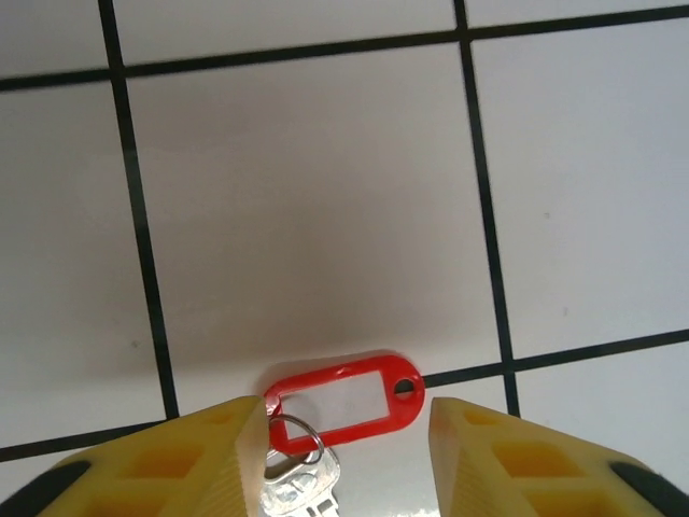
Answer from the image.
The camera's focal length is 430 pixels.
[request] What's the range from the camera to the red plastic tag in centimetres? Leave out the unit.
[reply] 12.4
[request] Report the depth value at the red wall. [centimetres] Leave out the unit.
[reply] No red wall in view
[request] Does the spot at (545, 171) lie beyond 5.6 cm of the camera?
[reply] Yes
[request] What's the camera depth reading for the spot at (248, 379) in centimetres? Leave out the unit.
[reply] 12.3
